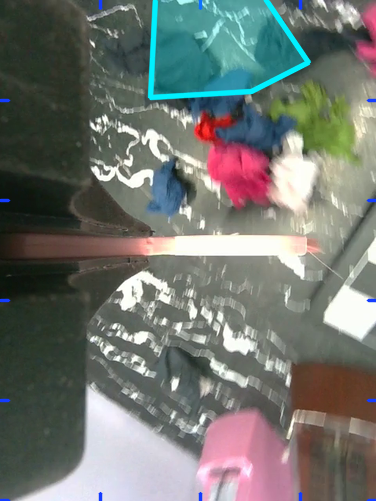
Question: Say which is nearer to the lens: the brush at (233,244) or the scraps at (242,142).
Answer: the brush

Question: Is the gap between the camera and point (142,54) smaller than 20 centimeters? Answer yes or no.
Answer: no

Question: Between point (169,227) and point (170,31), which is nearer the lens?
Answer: point (170,31)

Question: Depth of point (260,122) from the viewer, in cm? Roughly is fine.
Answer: 23 centimeters

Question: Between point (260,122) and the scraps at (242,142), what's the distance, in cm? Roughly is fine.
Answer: 2 centimeters

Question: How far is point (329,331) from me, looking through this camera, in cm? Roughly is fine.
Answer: 29 centimeters

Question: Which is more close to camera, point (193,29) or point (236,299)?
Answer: point (193,29)

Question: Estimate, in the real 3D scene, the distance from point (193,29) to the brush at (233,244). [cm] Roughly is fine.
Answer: 22 centimeters

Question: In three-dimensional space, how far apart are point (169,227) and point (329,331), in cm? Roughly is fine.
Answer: 19 centimeters

